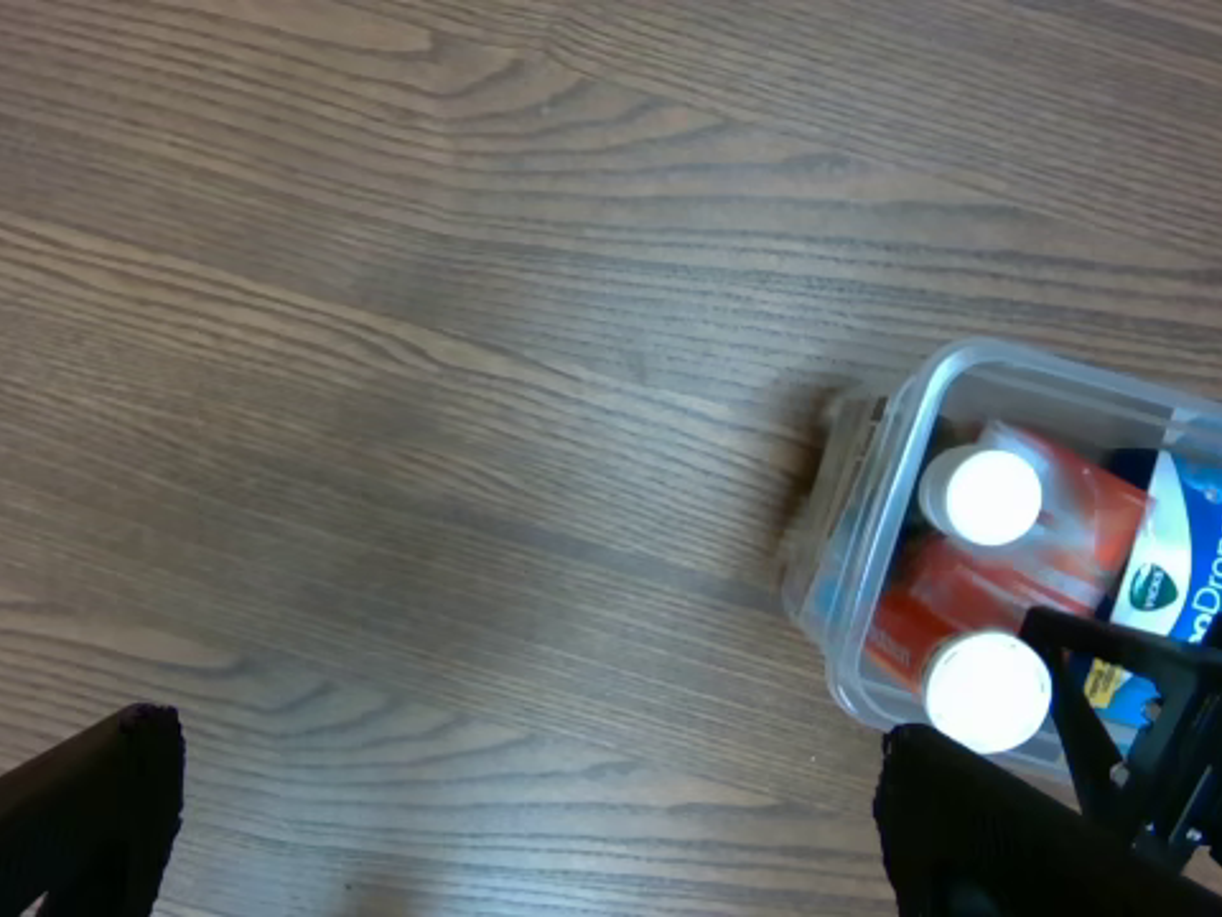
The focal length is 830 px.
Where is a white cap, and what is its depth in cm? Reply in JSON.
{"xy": [986, 689], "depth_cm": 23.0}
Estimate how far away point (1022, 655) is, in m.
0.229
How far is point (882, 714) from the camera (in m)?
0.273
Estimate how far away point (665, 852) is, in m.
0.376
